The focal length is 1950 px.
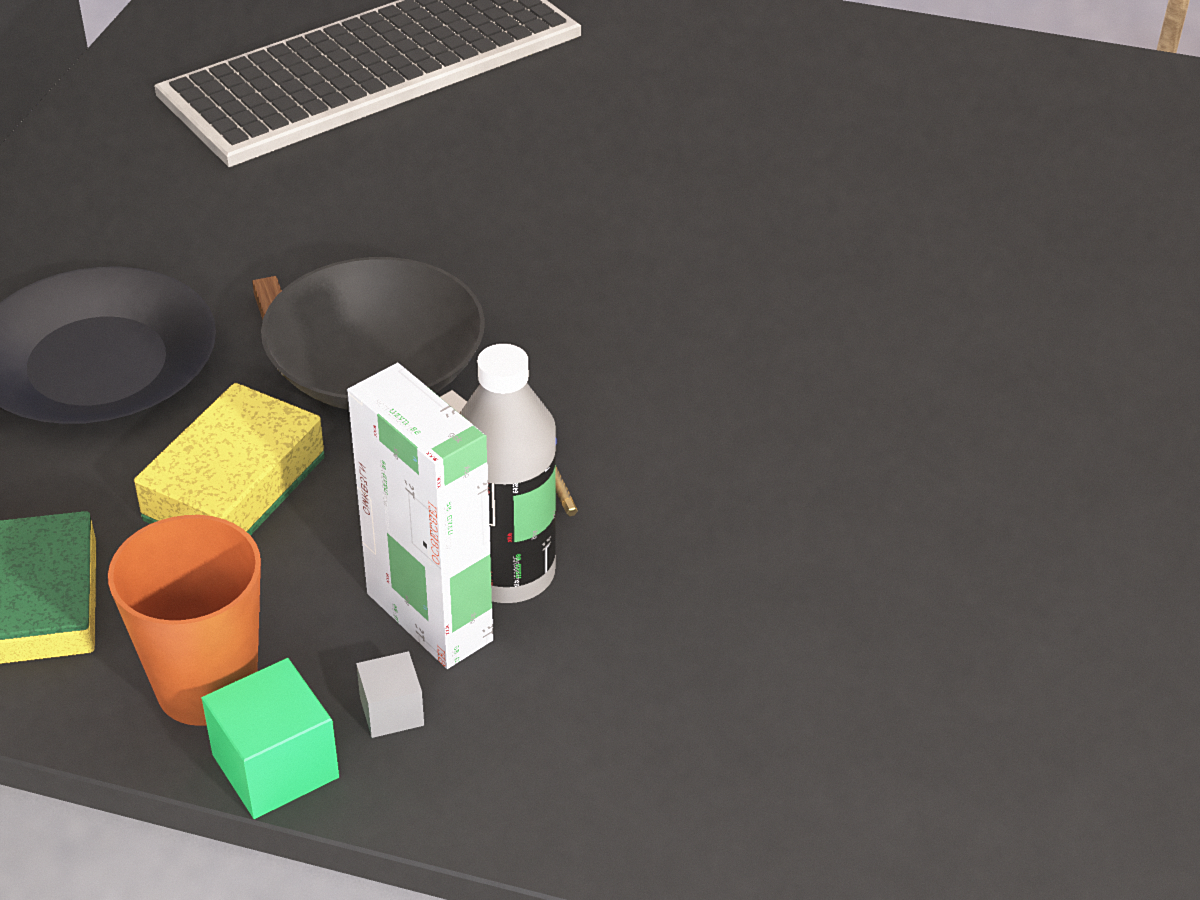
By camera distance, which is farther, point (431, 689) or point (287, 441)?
point (287, 441)

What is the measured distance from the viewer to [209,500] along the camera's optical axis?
126.8 centimetres

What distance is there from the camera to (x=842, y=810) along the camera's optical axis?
1.144 metres

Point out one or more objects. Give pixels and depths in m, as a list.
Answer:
- sponge (233, 461): 1.295 m
- bowl (371, 326): 1.450 m

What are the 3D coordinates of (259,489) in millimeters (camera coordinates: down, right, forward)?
(26, -225, 1288)

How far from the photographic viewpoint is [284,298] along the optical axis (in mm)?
1416

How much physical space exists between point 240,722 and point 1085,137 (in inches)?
36.45

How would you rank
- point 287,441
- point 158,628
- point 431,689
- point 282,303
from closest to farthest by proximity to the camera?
point 158,628, point 431,689, point 287,441, point 282,303

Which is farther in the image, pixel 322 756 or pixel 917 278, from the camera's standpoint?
pixel 917 278

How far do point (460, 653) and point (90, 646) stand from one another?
0.231m

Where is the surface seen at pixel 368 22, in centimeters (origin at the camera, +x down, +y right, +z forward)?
(-38.2, -20.7, 174.2)

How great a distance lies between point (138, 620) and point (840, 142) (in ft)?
2.617

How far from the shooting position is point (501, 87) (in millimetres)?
1700

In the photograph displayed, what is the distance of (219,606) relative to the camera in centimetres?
120.0

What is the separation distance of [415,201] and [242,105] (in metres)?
0.189

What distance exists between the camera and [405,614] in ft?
4.031

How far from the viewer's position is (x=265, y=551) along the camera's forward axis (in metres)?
1.289

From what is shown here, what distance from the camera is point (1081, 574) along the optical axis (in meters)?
1.286
